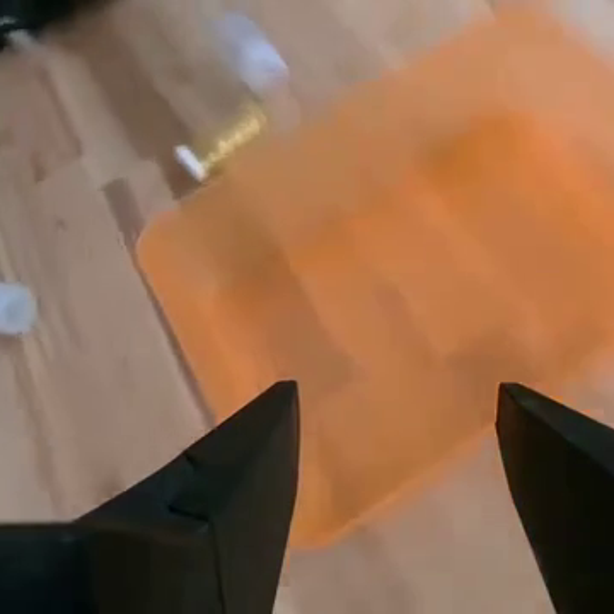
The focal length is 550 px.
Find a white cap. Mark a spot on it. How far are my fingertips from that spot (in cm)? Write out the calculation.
Where the fingertips would meet: pixel (408, 403), depth ≈ 10.9 cm
White cap: pixel (0, 301), depth ≈ 34.4 cm
Forward = object depth − fingertip depth = 34.4 − 10.9 = 23.5 cm
Right of the fingertips ≈ -23.2 cm
Down from the fingertips ≈ -2.4 cm
Total distance = √(forward² + right² + down²) = √(23.5² + (-23.2)² + (-2.4)²) = 33.1 cm
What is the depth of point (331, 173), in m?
0.316
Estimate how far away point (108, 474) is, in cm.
30.8
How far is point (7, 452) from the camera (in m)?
0.328
